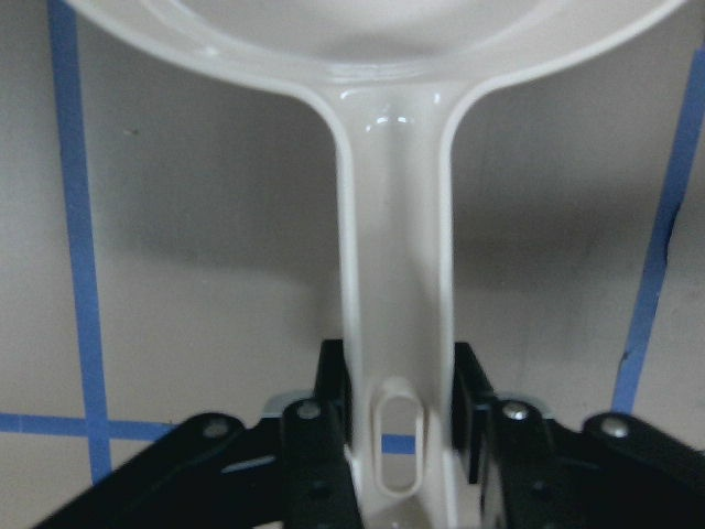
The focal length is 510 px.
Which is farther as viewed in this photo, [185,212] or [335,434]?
[185,212]

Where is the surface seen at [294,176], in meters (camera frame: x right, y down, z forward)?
(-0.025, -0.035, 0.204)

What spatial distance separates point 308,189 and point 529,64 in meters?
0.092

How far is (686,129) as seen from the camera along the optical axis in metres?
0.202

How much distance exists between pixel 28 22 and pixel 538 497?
228 mm

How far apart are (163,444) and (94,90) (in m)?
0.156

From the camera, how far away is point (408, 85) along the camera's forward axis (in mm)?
153

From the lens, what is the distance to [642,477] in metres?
0.094

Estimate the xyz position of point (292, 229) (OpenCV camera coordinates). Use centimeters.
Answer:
(-2.7, -1.4, 20.8)

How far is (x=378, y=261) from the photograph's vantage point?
0.156 metres

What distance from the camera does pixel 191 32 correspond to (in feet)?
0.543

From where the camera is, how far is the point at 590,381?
0.733ft

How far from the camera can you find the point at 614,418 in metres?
0.105

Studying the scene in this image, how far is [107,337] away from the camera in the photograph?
21.7 centimetres

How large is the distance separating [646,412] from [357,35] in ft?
0.661

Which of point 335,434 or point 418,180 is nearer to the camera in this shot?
point 335,434

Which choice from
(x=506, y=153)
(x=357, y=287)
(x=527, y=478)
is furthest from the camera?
(x=506, y=153)

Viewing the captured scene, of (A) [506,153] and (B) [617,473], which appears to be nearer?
(B) [617,473]

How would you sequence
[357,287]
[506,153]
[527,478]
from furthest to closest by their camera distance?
[506,153] → [357,287] → [527,478]

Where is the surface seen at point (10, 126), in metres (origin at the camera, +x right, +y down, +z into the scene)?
(-0.136, -0.054, 0.198)

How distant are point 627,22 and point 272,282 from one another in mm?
157

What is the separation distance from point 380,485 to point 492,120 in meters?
0.140

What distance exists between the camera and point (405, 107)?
0.502 ft
